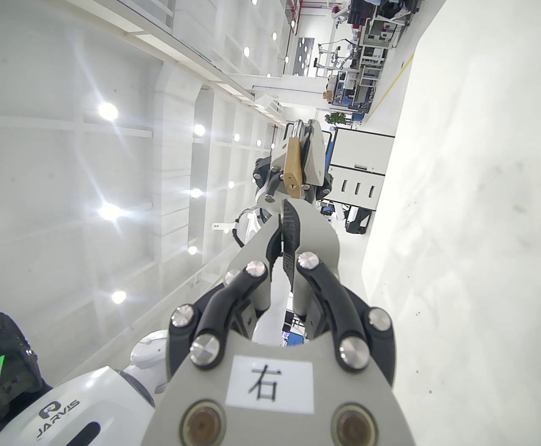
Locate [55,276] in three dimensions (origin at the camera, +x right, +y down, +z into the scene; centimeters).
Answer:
(-311.4, 90.8, 262.5)

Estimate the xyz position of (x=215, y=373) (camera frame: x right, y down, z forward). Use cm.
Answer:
(-1.8, 4.8, 5.8)

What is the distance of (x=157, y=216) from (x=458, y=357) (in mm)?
4590

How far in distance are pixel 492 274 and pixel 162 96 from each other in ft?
14.73

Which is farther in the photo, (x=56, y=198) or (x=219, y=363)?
(x=56, y=198)

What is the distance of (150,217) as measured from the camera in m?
4.00

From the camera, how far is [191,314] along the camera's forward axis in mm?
78

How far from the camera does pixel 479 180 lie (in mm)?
208

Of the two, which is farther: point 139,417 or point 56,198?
point 56,198

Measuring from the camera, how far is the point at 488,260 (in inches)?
7.08

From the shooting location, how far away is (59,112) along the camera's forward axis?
226.5 centimetres

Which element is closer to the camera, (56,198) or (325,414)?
(325,414)

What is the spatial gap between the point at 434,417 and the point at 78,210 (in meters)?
3.91

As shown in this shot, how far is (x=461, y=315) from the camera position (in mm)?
197

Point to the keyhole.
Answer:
(291, 186)

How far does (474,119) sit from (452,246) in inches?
6.04

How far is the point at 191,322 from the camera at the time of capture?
0.07m

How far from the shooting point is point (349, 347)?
62mm
